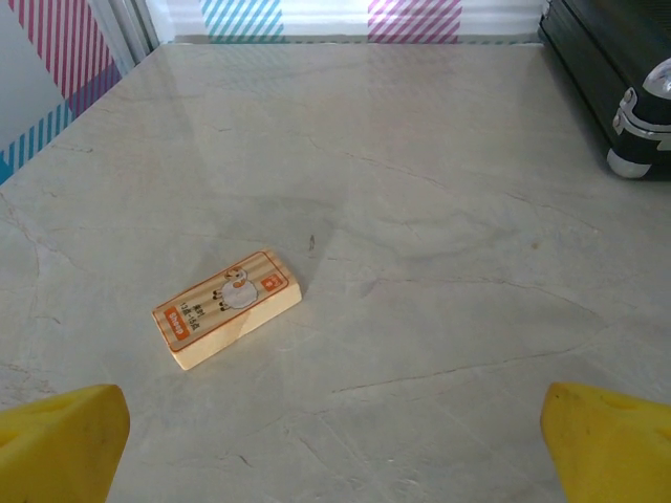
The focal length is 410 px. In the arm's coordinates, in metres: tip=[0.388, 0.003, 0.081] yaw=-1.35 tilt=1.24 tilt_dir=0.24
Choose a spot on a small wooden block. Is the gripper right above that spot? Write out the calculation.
Small wooden block: at (220, 309)
Spot straight below the gripper: (341, 490)
Offset right in the picture: about -0.049 m
Offset up in the picture: about 0.065 m
Picture right, in the arm's axes = (cos(yaw), sin(yaw)) = (cos(-1.35), sin(-1.35)) = (0.219, -0.976)
Picture up, in the arm's axes = (-sin(yaw), cos(yaw)) = (0.976, 0.219)
Move = offset right * picture right + offset up * picture up = -0.049 * (0.219, -0.976) + 0.065 * (0.976, 0.219) = (0.053, 0.062) m
Target = tip + move = (0.388, 0.003) + (0.053, 0.062) = (0.441, 0.065) m
Distance to move = sqrt(0.053^2 + 0.062^2) = 0.082 m
Lined up (within 0.02 m)? 0.082 >= 0.02, so no
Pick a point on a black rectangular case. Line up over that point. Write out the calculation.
Black rectangular case: at (611, 44)
Spot straight below the gripper: (341, 490)
Offset right in the picture: about 0.160 m
Offset up in the picture: about 0.204 m
Picture right, in the arm's axes = (cos(yaw), sin(yaw)) = (cos(-1.35), sin(-1.35)) = (0.219, -0.976)
Picture up, in the arm's axes = (-sin(yaw), cos(yaw)) = (0.976, 0.219)
Move = offset right * picture right + offset up * picture up = 0.160 * (0.219, -0.976) + 0.204 * (0.976, 0.219) = (0.234, -0.111) m
Target = tip + move = (0.388, 0.003) + (0.234, -0.111) = (0.622, -0.108) m
Distance to move = sqrt(0.234^2 + (-0.111)^2) = 0.259 m
Lined up to begin with (within 0.02 m)? 0.259 >= 0.02, so no
